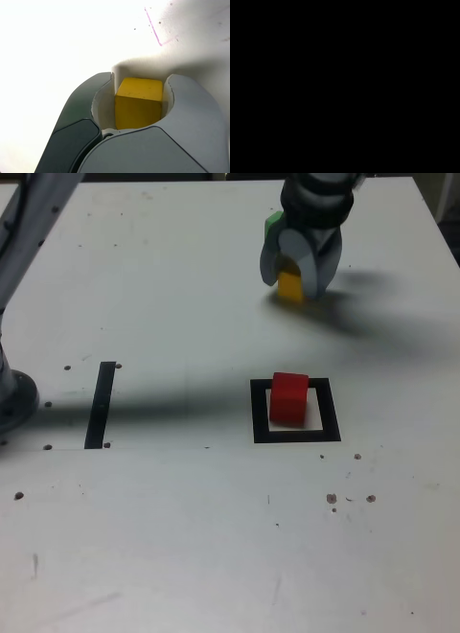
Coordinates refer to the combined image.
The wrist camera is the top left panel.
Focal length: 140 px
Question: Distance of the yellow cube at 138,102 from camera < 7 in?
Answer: Yes

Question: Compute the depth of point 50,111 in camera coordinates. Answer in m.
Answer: Depth: 0.228 m.

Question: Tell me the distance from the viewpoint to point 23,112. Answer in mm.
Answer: Around 253 mm.

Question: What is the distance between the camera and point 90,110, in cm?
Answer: 7.9 cm from the camera.

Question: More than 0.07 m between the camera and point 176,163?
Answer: No

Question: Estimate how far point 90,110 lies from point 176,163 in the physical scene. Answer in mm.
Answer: About 48 mm, straight-line.

